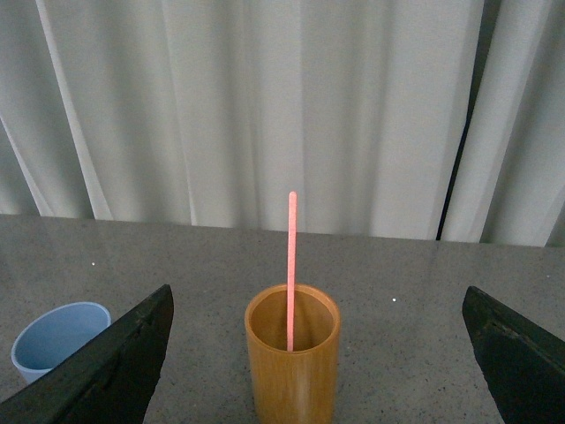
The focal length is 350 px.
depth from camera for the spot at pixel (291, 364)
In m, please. Its depth is about 0.26m.
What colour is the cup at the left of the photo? The cup at the left is blue.
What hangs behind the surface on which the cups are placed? Pale grey curtains
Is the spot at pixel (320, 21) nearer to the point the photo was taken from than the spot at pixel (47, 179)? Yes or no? Yes
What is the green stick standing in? The stick is pink; it stands in a cup
